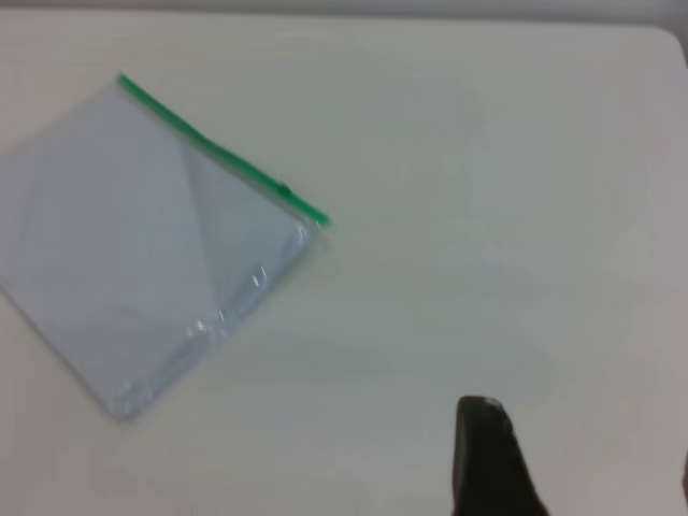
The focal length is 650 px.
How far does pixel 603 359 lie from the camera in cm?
51.4

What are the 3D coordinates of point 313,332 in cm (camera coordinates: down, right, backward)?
(5.7, -2.0, -53.8)

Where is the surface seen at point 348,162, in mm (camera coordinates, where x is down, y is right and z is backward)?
(-96, 10, -622)

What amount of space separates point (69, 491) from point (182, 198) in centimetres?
26.7

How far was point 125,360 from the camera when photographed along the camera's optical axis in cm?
53.3

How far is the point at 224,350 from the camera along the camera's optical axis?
0.53 m

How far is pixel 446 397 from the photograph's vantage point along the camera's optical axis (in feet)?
1.66

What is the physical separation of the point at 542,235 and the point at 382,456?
9.39 inches

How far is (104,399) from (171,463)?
7.8cm

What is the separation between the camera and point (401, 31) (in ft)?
2.35

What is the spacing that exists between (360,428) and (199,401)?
0.419 ft

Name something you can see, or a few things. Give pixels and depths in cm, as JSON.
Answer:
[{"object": "bag", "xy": [151, 247], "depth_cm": 58.6}]

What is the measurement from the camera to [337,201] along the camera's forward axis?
1.971 ft

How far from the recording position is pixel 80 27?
74.2cm

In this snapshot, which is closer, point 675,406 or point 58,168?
point 675,406

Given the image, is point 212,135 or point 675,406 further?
point 212,135

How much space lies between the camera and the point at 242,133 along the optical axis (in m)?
0.65
